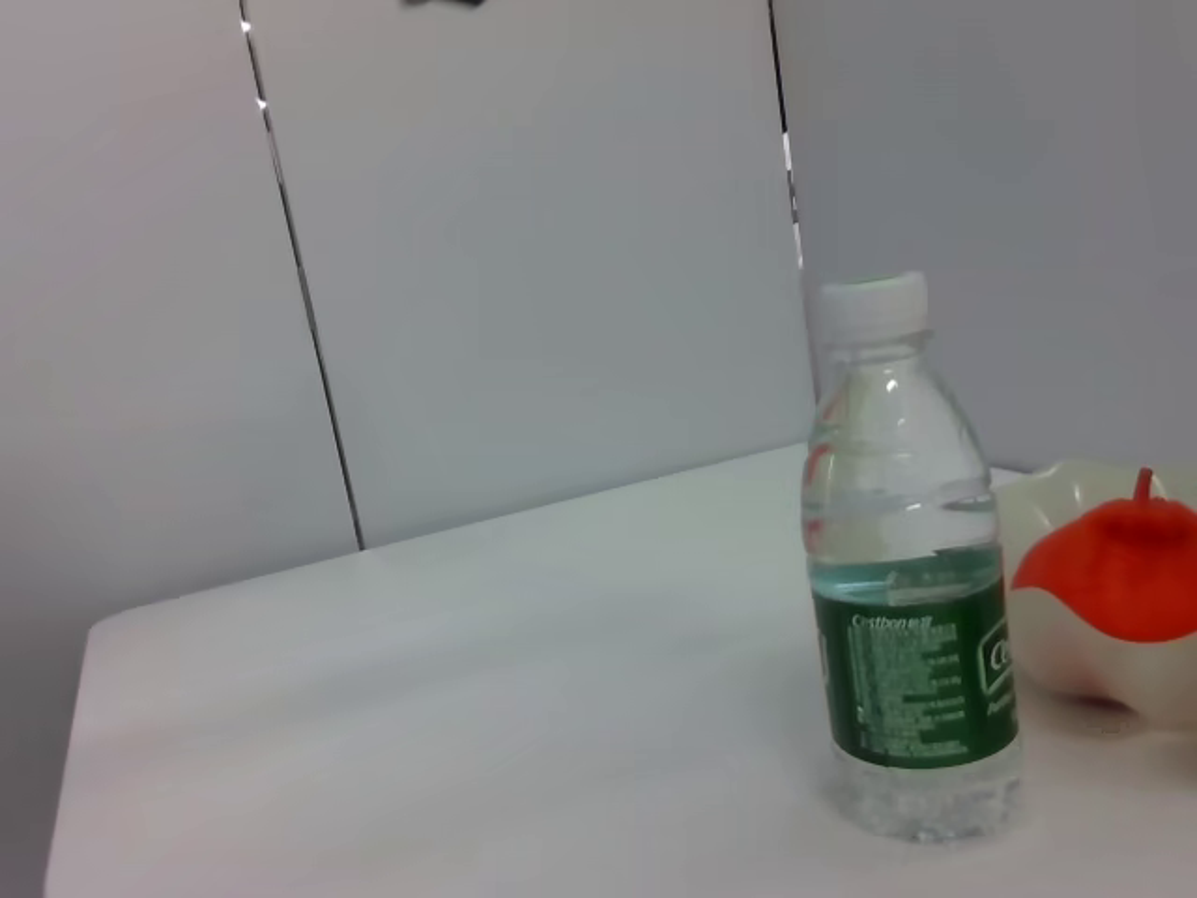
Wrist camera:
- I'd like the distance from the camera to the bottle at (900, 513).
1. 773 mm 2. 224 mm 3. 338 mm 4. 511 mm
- 3
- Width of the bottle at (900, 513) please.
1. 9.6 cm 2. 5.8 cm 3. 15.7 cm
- 2
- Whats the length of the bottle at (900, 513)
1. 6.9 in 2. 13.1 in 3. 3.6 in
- 1
